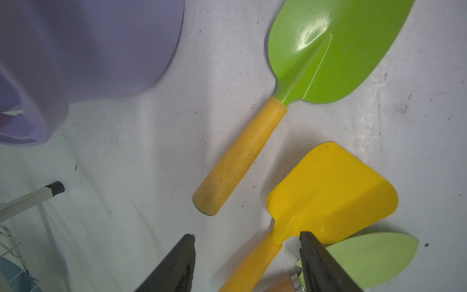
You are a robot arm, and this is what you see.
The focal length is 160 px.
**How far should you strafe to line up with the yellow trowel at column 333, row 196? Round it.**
0.08 m to the right

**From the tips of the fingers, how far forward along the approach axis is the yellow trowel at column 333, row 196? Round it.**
0.04 m

